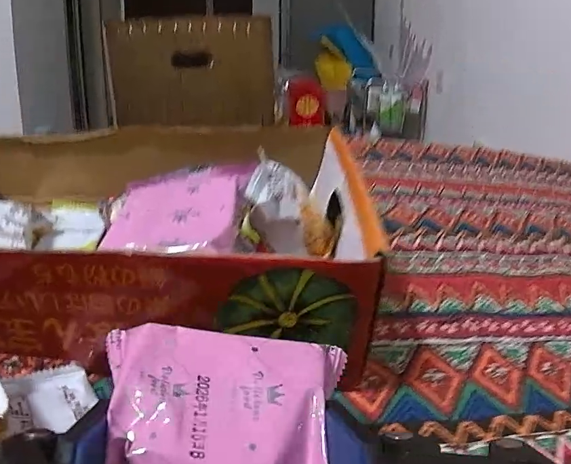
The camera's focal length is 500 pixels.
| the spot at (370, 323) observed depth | 0.207 m |
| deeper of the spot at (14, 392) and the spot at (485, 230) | the spot at (485, 230) |
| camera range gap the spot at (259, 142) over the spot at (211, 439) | 0.282 m |
